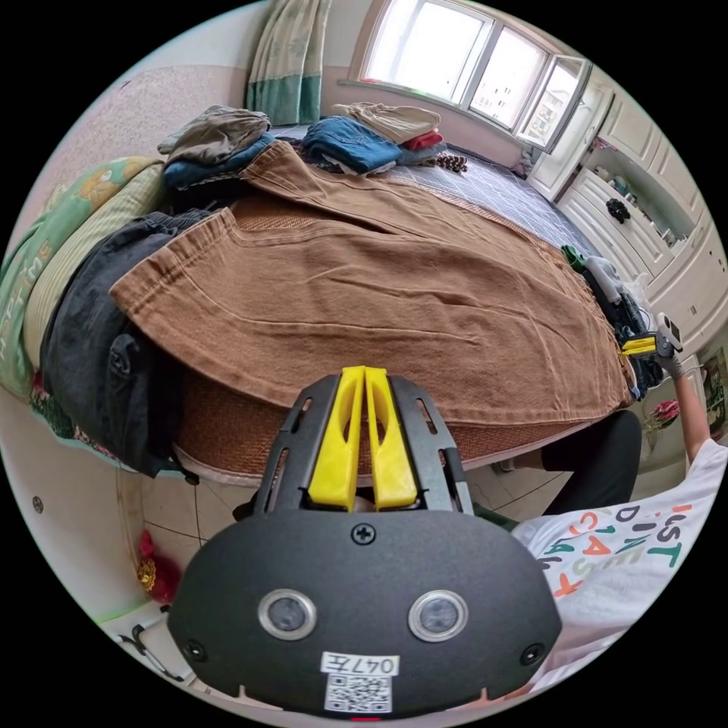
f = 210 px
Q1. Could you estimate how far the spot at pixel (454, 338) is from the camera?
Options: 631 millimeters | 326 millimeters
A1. 326 millimeters

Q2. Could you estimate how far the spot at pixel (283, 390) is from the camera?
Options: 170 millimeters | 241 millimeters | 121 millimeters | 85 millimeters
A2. 241 millimeters

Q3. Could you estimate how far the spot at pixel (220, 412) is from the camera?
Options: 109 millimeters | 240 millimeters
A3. 240 millimeters

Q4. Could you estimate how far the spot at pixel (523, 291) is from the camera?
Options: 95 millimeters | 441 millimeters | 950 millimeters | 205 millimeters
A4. 441 millimeters

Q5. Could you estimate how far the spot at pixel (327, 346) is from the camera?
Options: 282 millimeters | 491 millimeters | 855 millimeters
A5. 282 millimeters

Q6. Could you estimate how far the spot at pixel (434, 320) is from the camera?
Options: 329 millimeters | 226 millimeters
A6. 329 millimeters

